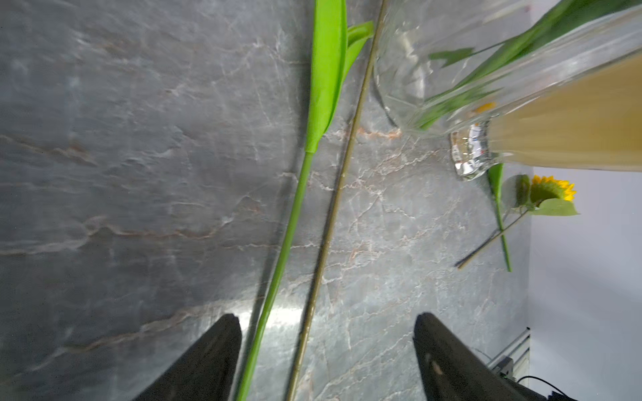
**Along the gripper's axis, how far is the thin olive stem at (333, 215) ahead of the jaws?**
7 cm

